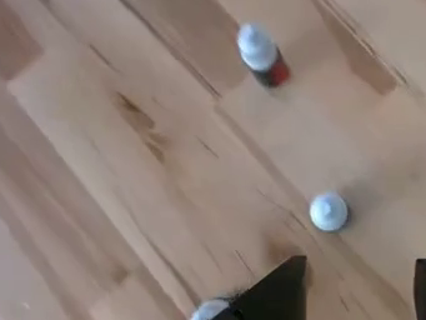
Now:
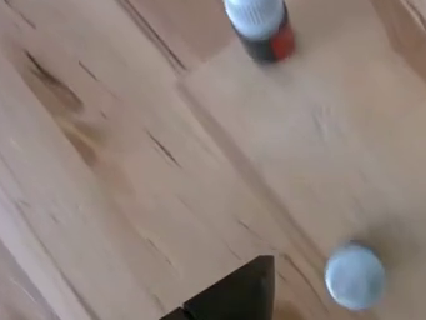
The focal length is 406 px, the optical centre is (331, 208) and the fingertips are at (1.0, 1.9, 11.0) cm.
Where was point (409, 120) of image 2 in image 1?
[367, 117]
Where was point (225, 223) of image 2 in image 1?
[249, 193]
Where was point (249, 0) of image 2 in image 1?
[255, 48]
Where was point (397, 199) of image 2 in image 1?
[361, 168]
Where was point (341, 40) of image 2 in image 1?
[319, 68]
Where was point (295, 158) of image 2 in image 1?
[293, 147]
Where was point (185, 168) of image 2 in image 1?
[222, 158]
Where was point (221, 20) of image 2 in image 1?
[240, 63]
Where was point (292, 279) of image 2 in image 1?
[296, 228]
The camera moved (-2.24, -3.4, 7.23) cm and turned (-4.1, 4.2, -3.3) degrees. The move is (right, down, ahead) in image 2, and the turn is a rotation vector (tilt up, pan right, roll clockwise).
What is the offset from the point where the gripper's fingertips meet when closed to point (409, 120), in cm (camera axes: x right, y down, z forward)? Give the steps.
Match in image 1: (367, 117)
Lens distortion: small
Without the rotation = (367, 117) rotated by (4.1, -4.2, 3.3) degrees = (344, 88)
Disparity in x = 344 - 409 = -65 px
Pixels from centre = 344 - 331 = 13 px
Depth = (focal length * move right - pixels from centre * move ahead) / disparity = (406 * (-2.24) - 13 * 7.23) / (-65) = (-909.44 - 93.99) / (-65) = -1003.43 / (-65) = 15.4 cm
Right of the camera = (x - centre x) * depth / focal length = (409 - 331) * 15.4 / 406 = 3.0 cm
Down from the camera = (y - centre y) * depth / focal length = (120 - 208) * 15.4 / 406 = -3.3 cm
Offset = (right, down, depth) - fingertips = (3.0, -3.3, 15.4) - (1.0, 1.9, 11.0) = (2.0, -5.2, 4.4) cm
Between the fingers? no
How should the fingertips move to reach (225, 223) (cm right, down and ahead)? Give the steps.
Match in image 1: (249, 193)
Lens distortion: small
Without the rotation = (249, 193) rotated by (4.1, -4.2, 3.3) degrees = (219, 158)
Disparity in y = 158 - 223 = -65 px
Pixels from centre = 158 - 208 = -50 px
Depth = (focal length * move down - pixels from centre * move ahead) / disparity = (406 * (-3.4) - (-50) * 7.23) / (-65) = (-1380.4 - (-361.5)) / (-65) = -1018.9 / (-65) = 15.7 cm
Right of the camera = (x - centre x) * depth / focal length = (225 - 331) * 15.7 / 406 = -4.1 cm
Down from the camera = (y - centre y) * depth / focal length = (223 - 208) * 15.7 / 406 = 0.6 cm
Offset = (right, down, depth) - fingertips = (-4.1, 0.6, 15.7) - (1.0, 1.9, 11.0) = (-5.1, -1.3, 4.7) cm
Between the fingers? no
